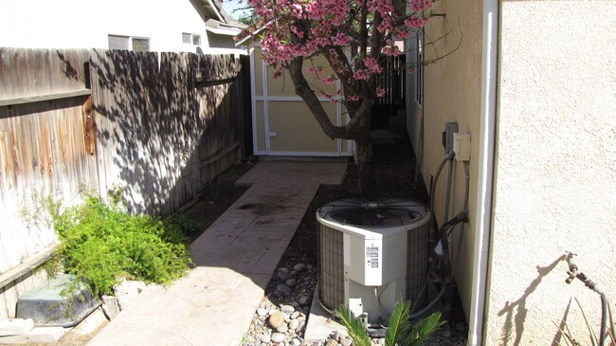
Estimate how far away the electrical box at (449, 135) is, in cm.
521.5
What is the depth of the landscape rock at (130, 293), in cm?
525.0
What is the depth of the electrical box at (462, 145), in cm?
444.1
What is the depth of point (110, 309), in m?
5.113
